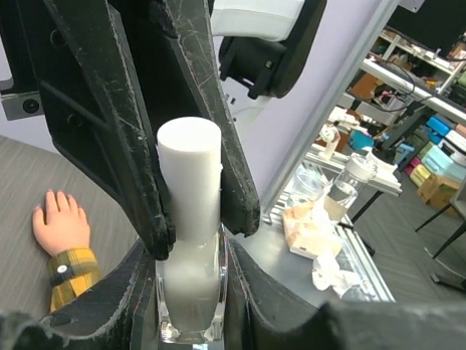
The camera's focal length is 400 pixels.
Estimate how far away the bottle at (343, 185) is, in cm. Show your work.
Actual size ~ 6.8 cm
Edges: (335, 179), (358, 195)
Size in pixels = sqrt((358 - 335)**2 + (195 - 179)**2) = 28 px
Distance from the camera = focal length * actual size / size in pixels = 400 * 6.8 / 28 = 97.1 cm
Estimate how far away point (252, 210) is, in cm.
10.8
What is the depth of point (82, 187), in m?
0.760
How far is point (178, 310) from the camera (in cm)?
11.4
